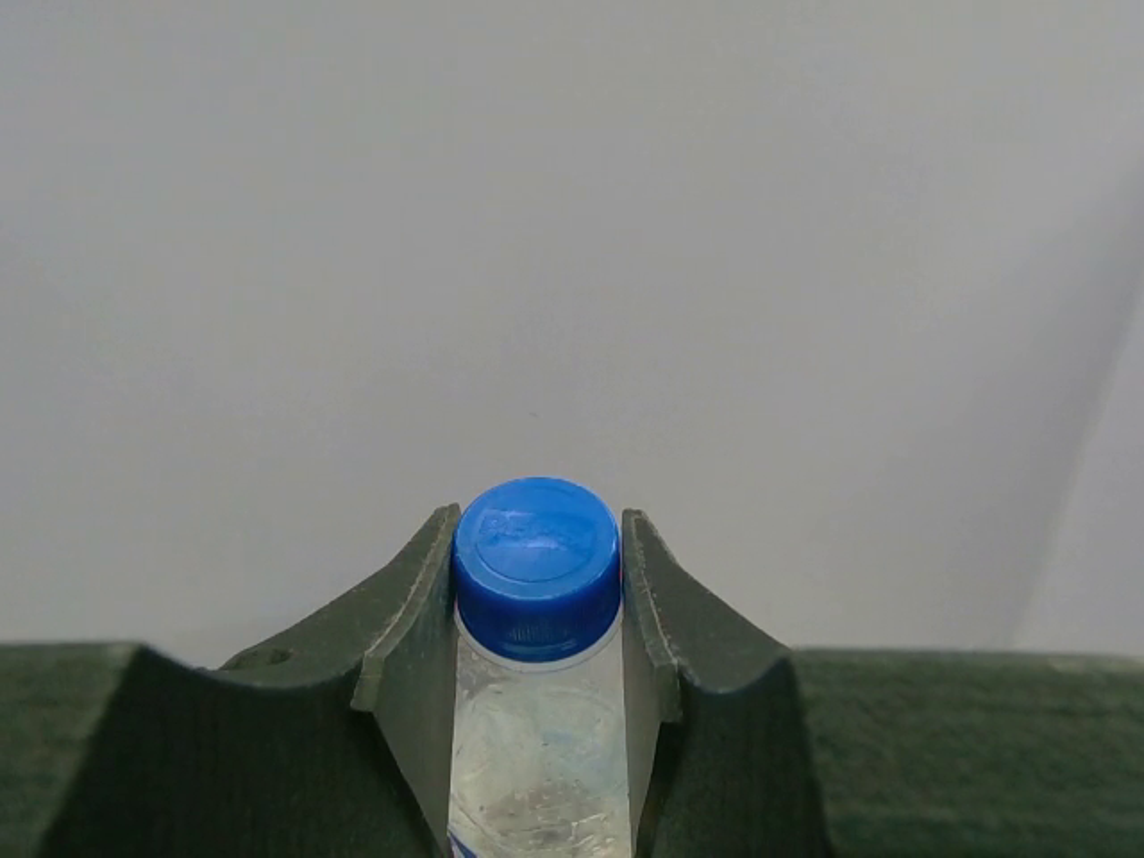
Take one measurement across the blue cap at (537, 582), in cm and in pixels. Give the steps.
True size: about 3.3 cm
Endpoints: (533, 477), (540, 659)
Size in the image = sqrt((540 - 533)^2 + (659 - 477)^2) = 182 px
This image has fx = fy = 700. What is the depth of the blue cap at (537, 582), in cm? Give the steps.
Depth = focal length * true size / size in the image = 700 * 3.3 / 182 = 12.7 cm
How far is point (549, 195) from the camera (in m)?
0.54
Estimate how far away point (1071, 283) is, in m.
0.65
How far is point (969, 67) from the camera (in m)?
0.55
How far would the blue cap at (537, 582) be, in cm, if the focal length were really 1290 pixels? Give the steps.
Depth = focal length * true size / size in the image = 1290 * 3.3 / 182 = 23.4 cm
